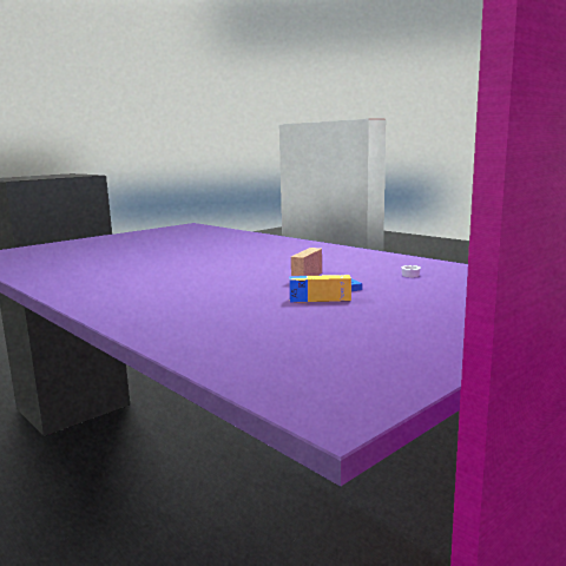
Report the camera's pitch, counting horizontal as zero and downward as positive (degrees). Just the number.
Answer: 14
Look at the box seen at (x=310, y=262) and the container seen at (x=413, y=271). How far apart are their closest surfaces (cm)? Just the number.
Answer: 16
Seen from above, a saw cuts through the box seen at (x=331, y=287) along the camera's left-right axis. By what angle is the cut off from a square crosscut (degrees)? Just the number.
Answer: 90
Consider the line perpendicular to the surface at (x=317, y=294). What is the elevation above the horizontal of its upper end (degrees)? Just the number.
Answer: 0
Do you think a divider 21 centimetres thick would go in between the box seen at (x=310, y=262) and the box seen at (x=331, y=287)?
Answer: No
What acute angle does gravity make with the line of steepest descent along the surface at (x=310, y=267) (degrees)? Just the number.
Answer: 0
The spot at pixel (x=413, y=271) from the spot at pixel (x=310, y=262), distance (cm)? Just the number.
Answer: 21
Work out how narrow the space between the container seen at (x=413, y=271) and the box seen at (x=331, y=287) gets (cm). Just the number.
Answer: 19
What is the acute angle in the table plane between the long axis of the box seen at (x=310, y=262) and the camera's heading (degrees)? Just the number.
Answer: 26
